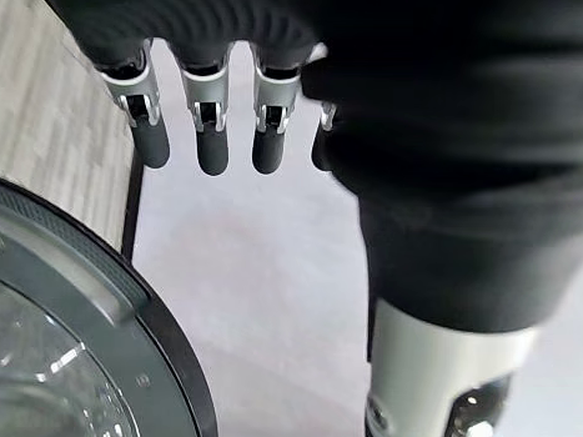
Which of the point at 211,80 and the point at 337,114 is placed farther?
the point at 211,80

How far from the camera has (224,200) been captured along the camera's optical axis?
114.0 centimetres

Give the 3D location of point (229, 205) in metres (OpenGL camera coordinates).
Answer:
(-0.185, 0.037, -1.130)

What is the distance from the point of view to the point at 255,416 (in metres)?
0.882

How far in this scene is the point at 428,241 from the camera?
0.064 meters

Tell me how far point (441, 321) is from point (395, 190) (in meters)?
0.027

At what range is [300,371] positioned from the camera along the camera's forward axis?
35.79 inches

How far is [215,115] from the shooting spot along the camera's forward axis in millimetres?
171

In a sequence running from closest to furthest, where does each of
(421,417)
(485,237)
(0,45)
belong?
1. (485,237)
2. (421,417)
3. (0,45)

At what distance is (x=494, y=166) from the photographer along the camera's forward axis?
5.6cm

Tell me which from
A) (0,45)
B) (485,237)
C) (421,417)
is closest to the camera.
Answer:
(485,237)

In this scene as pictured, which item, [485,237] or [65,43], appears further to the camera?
[65,43]

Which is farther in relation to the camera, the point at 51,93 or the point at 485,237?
the point at 51,93

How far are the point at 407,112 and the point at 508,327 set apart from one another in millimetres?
43

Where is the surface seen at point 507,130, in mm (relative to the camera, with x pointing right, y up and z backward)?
(27, 11, -53)

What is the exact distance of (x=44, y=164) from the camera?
89.8 cm

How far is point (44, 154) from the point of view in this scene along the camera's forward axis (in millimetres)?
903

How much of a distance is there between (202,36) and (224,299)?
3.213 feet

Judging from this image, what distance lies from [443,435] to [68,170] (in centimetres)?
107.7

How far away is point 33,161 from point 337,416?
909mm

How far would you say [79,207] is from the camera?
98.1 centimetres

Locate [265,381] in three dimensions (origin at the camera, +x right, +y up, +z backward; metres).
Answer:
(-0.064, -0.395, -0.910)

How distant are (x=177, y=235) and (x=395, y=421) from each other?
1079 mm
